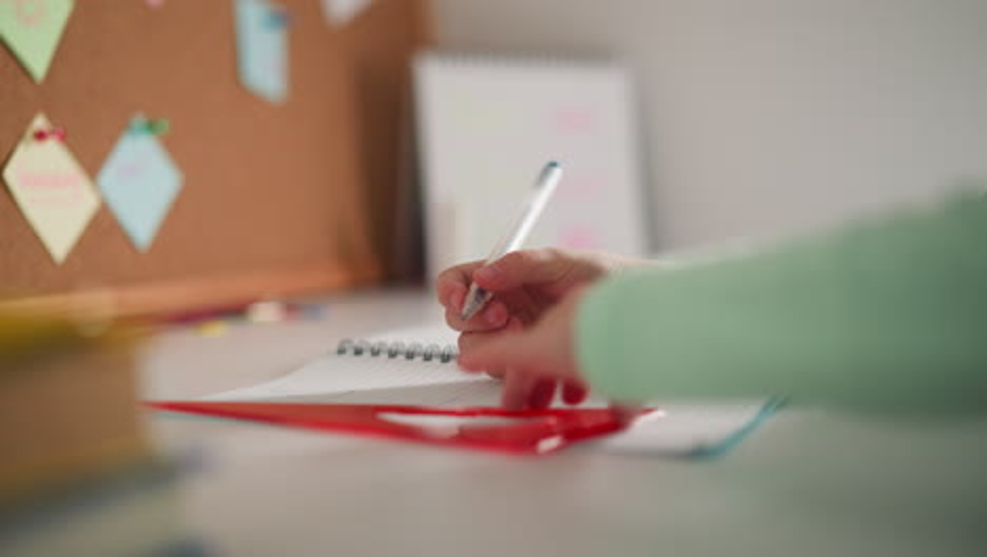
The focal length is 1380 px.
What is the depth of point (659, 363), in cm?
52.9
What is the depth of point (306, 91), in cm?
123.7
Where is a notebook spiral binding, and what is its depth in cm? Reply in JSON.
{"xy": [397, 351], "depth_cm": 74.4}
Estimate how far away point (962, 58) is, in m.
1.310
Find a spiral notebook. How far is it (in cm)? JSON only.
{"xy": [458, 389], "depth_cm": 66.6}
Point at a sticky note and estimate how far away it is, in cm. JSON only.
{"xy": [140, 182], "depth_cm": 96.4}
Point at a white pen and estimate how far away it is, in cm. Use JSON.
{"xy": [515, 233], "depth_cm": 74.4}
